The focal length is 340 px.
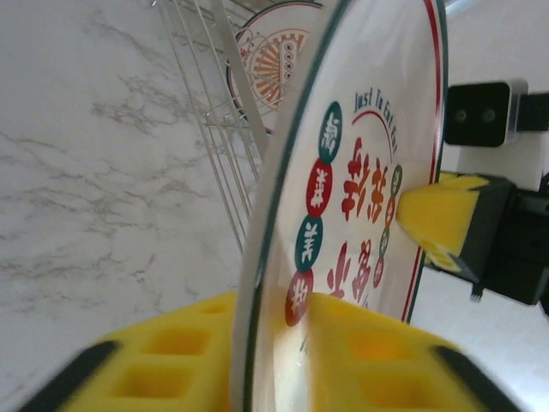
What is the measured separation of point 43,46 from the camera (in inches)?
10.72

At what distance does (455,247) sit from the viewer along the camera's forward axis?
0.169 metres

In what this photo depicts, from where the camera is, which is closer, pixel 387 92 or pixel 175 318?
pixel 175 318

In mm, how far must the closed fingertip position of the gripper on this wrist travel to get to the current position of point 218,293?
264

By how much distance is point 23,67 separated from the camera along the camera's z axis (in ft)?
0.836

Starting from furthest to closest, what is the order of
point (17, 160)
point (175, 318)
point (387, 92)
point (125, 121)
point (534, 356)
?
point (534, 356), point (125, 121), point (17, 160), point (387, 92), point (175, 318)

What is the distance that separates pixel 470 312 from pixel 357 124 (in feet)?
2.495

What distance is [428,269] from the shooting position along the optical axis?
732mm

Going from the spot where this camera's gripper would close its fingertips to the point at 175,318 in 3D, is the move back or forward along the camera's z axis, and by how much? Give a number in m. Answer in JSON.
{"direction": "back", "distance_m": 0.021}

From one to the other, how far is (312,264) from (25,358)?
0.693 feet

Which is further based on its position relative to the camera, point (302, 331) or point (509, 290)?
point (509, 290)

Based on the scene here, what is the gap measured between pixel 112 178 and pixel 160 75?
14.7cm

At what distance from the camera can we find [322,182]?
8.8cm

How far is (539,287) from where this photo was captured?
7.20 inches

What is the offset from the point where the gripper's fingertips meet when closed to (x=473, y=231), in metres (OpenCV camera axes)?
(0.102, -0.016, 0.077)

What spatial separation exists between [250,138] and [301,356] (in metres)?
0.411

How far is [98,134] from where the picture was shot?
0.948 ft

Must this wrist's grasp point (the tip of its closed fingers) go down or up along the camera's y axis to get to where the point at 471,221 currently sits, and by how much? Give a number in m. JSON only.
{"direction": "up", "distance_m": 0.021}

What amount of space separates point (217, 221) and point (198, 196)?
0.035m

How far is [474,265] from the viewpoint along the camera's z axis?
18.3 centimetres

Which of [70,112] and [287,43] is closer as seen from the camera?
[70,112]

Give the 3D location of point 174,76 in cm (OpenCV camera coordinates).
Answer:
(-11.5, -14.9, 39.0)

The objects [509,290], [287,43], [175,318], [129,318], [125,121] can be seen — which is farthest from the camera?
[287,43]

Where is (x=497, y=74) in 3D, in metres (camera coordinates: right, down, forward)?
(0.427, -0.248, 0.631)

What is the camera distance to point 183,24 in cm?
42.2

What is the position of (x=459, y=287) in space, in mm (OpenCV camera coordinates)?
(396, 176, 709)
